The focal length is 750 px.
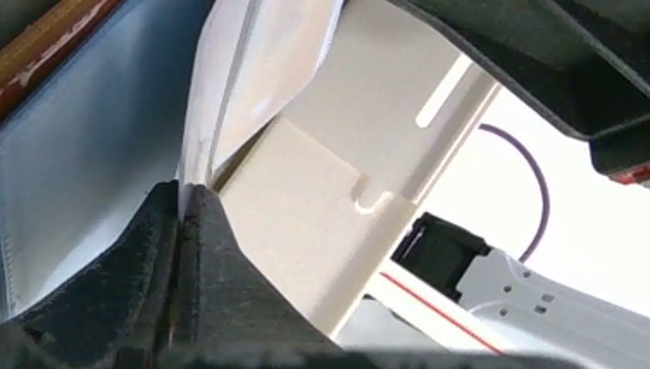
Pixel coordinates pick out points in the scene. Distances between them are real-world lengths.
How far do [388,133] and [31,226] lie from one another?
0.163m

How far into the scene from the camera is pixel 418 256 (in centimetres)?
63.7

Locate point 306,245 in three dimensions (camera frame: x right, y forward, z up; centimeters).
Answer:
(-0.7, 25.5, -2.0)

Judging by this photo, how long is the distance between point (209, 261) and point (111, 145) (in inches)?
1.48

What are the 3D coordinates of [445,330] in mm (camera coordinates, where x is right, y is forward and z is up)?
(93, 624, -114)

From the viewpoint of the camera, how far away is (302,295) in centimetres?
25.2

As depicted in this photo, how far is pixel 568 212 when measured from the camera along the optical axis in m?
0.930

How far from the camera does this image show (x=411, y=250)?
2.110 feet

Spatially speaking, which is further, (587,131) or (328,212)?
(328,212)

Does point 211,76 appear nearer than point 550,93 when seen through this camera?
Yes

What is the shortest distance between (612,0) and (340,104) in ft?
0.359

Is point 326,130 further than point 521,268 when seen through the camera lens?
No

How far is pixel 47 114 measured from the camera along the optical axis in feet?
0.318

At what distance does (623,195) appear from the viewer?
0.890 metres

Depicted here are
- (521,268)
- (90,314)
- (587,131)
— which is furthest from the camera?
(521,268)

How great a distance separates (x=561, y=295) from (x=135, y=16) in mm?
516

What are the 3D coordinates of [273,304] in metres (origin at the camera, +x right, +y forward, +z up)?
(-0.006, 0.089, -0.014)

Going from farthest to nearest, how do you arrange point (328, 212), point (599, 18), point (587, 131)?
point (328, 212) → point (587, 131) → point (599, 18)

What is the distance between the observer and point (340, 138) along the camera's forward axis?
0.853 ft

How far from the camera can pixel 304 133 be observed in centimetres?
26.2

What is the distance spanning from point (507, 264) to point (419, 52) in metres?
0.377

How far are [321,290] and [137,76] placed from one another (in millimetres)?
143

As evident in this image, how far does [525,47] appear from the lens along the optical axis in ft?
0.617
